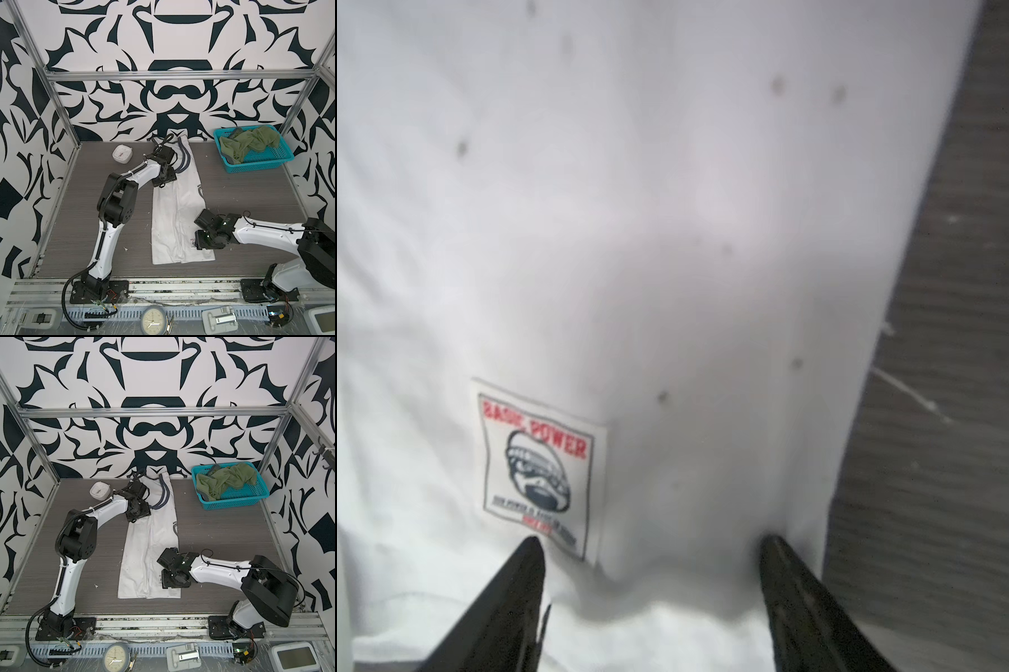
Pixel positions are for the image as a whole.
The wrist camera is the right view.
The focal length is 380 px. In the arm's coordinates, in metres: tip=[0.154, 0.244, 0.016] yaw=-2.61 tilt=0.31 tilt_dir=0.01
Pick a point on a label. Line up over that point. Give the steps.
Label: pixel (543, 472)
Spot straight below the gripper: (656, 551)
Offset right in the image ≈ -0.028 m
Offset up in the image ≈ 0.019 m
Image right, in the arm's axes = (cos(yaw), sin(yaw)) = (cos(-2.61), sin(-2.61)) = (-0.862, -0.507)
Image up, in the arm's axes = (-sin(yaw), cos(yaw)) = (0.507, -0.862)
Move = offset right × image right + offset up × image up = -0.028 × (-0.862, -0.507) + 0.019 × (0.507, -0.862) = (0.034, -0.002) m
Target = tip + move = (0.154, 0.244) + (0.034, -0.002) = (0.188, 0.242) m
Distance to move = √(0.034² + (-0.002)²) = 0.034 m
Already lined up (within 0.02 m)? 0.034 ≥ 0.02, so no
